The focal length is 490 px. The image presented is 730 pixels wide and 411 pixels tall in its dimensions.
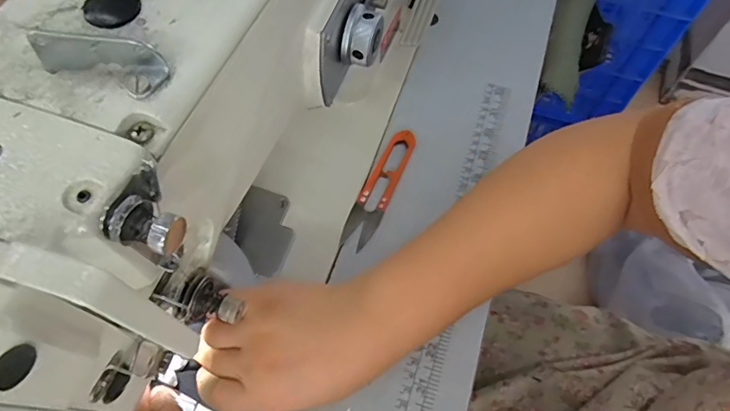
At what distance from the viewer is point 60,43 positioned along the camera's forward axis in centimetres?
16.5

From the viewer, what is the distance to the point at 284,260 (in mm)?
389

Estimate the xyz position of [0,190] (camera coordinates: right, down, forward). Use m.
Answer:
(-0.116, -0.005, 0.158)

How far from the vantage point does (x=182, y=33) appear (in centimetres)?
19.0

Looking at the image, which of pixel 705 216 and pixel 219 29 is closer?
pixel 219 29

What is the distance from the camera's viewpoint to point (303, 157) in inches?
17.02

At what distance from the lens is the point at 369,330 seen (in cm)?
28.9

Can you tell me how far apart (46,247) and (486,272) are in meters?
0.23

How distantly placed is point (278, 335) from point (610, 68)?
0.70 meters

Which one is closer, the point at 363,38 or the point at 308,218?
the point at 363,38

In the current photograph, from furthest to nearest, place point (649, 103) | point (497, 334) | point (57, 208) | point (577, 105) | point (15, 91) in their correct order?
1. point (649, 103)
2. point (577, 105)
3. point (497, 334)
4. point (15, 91)
5. point (57, 208)

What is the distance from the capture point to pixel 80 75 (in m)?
0.18

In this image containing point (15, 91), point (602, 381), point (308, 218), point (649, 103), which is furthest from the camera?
point (649, 103)

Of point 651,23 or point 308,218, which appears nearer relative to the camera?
point 308,218

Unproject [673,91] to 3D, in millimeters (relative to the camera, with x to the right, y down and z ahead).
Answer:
(917, -339, 1415)

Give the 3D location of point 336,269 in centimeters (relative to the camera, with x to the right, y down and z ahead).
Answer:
(-2.2, 5.0, 38.3)

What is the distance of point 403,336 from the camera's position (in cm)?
29.2

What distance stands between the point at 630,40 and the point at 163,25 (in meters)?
0.72

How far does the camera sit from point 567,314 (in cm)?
55.1

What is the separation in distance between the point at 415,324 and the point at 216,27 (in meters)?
0.20

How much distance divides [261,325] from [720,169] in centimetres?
26.8

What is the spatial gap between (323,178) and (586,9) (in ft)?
1.24

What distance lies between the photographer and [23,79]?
17.8 cm
